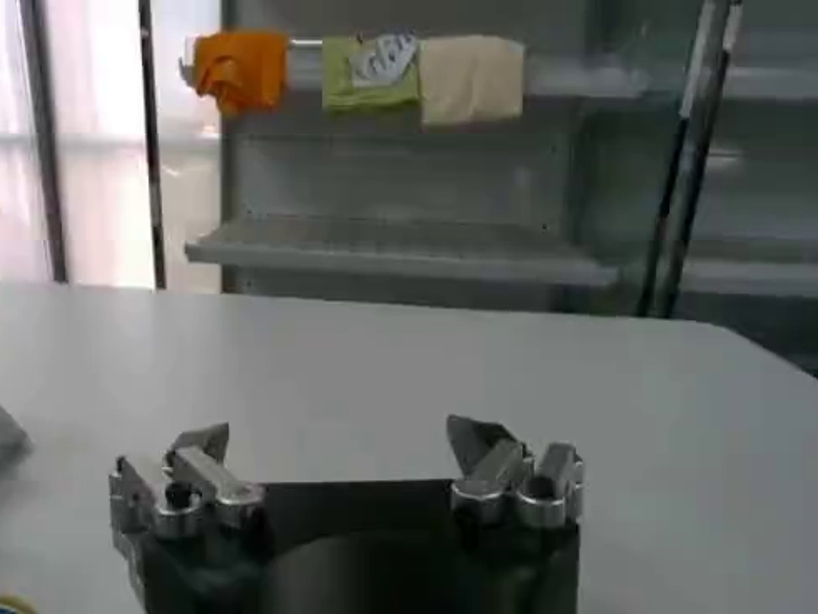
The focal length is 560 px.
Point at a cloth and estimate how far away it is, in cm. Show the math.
Location: (468, 64)
Edges: (421, 80), (521, 80)
Size in the image = 521 - 421 = 100 px
Real size ≈ 18.6 cm
Distance = focal length × real size / size in the image = 560 × 18.6 / 100 = 104.2 cm
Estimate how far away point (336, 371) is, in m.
0.46
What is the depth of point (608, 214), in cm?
127.5
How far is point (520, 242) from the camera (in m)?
1.30
